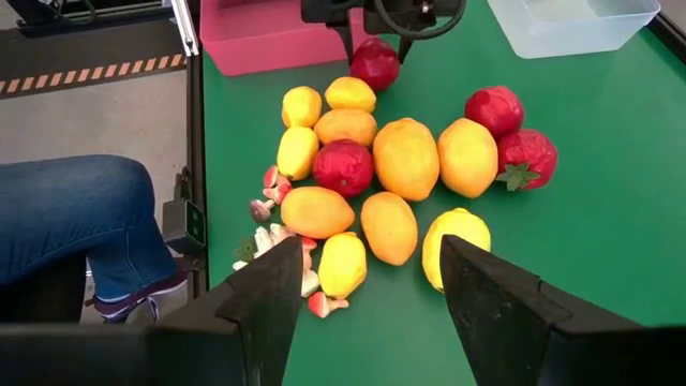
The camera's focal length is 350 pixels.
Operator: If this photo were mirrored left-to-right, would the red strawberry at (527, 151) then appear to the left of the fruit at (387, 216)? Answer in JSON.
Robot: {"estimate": "yes"}
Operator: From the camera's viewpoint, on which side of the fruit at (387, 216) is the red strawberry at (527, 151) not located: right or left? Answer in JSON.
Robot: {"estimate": "left"}
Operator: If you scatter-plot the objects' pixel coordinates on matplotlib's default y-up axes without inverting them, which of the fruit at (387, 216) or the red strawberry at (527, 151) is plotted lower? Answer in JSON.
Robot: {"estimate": "the red strawberry"}
